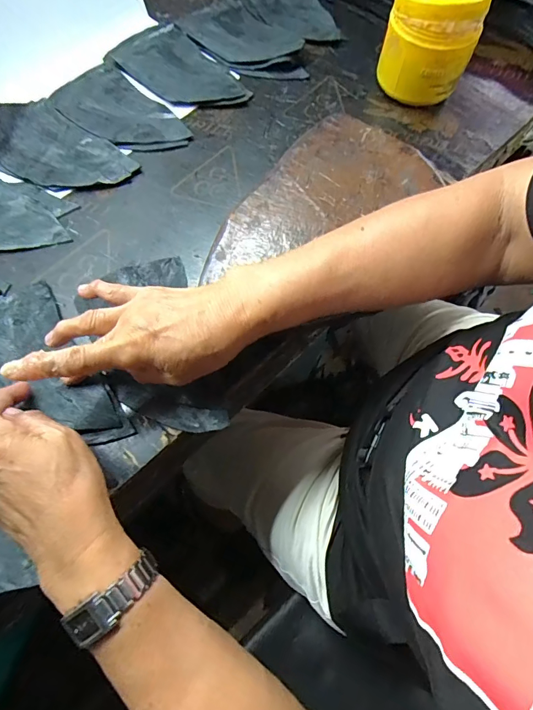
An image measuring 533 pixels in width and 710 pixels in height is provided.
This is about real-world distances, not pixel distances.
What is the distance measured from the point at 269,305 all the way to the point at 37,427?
178 mm

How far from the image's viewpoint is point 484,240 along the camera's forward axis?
285mm

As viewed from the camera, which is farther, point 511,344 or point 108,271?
point 108,271

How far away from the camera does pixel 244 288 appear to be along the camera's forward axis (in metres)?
0.295

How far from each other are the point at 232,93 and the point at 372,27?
0.745ft

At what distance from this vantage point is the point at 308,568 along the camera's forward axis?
42.1cm

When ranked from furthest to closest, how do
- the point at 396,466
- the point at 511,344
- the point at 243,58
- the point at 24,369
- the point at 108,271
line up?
1. the point at 243,58
2. the point at 108,271
3. the point at 396,466
4. the point at 24,369
5. the point at 511,344

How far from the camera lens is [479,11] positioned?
396mm

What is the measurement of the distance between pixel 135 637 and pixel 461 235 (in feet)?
1.060

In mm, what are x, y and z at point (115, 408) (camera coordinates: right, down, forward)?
(-123, 44, 334)

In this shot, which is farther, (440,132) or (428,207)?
(440,132)

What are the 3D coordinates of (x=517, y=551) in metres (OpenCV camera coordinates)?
(0.107, 0.084, 0.174)

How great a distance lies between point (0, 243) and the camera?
394 millimetres

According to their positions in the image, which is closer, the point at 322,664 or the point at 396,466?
the point at 396,466

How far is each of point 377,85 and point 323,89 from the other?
0.063 metres

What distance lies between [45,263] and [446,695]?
1.410 ft

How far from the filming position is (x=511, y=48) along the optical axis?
0.519m

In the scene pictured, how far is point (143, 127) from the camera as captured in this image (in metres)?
0.460

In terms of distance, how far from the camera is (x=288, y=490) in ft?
1.526

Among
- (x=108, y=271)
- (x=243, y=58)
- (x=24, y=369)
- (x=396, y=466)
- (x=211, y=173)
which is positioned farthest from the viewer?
(x=243, y=58)

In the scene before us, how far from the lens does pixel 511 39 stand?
52.0 centimetres

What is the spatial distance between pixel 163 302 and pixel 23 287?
6.67 inches

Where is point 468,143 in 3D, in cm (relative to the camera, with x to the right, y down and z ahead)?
(22.7, -23.8, 46.0)
